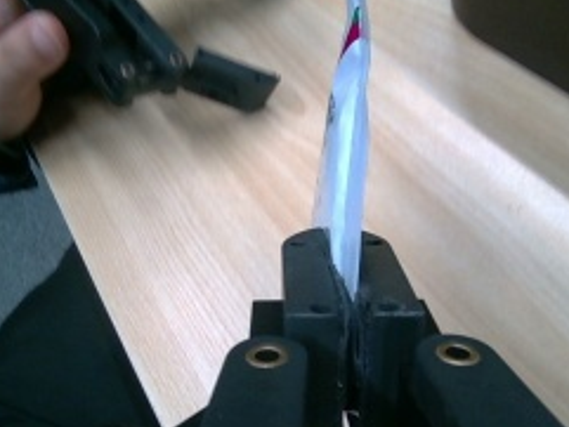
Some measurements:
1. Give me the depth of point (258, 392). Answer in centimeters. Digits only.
6.2
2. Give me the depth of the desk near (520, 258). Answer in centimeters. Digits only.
17.7
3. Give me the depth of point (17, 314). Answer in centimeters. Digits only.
34.7
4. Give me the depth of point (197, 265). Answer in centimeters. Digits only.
22.4
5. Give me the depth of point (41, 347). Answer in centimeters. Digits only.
32.0
